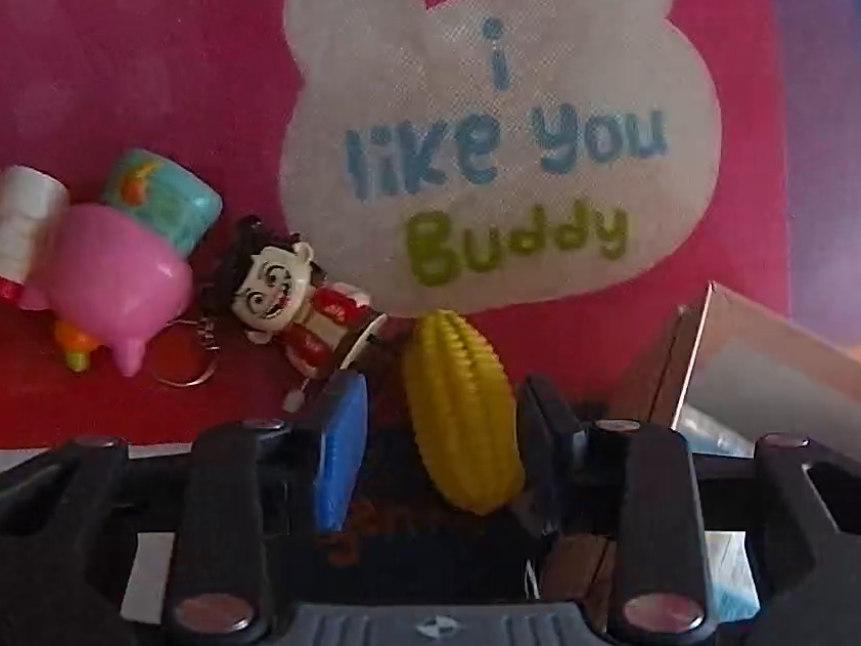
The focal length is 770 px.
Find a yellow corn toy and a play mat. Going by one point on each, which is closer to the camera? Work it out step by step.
Yellow corn toy: at (463, 425), depth ~ 21.2 cm
Play mat: at (182, 10), depth ~ 25.2 cm
Depths: 21.2 < 25.2
Closer: yellow corn toy
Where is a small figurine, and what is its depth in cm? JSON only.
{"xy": [289, 302], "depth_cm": 22.4}
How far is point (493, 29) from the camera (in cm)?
24.6
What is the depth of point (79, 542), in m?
0.064
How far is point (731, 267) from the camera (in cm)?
25.3
